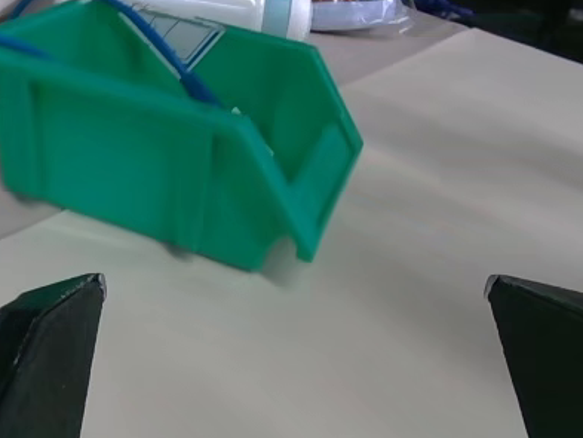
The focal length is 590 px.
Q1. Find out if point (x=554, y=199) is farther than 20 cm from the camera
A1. yes

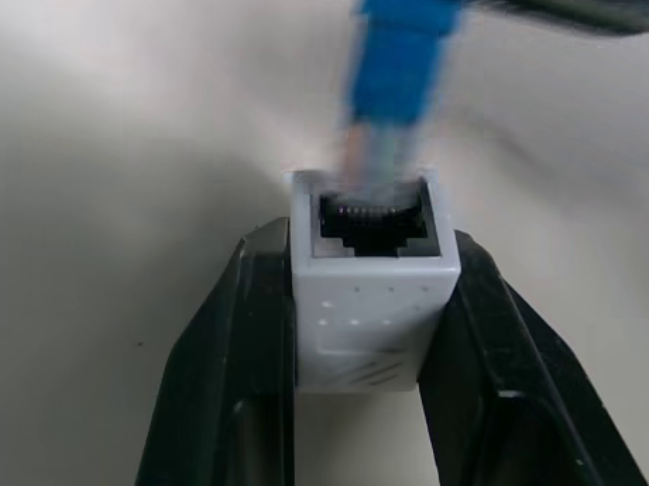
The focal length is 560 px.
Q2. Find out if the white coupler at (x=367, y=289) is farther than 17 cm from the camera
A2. no

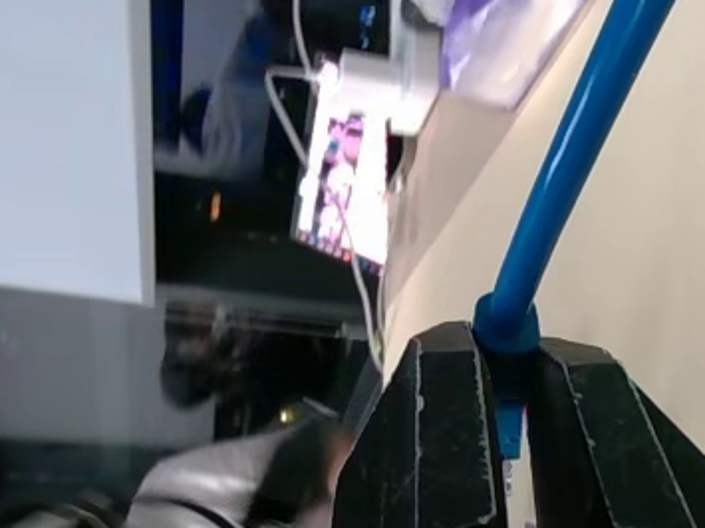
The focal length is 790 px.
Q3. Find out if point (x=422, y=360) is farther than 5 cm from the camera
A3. yes

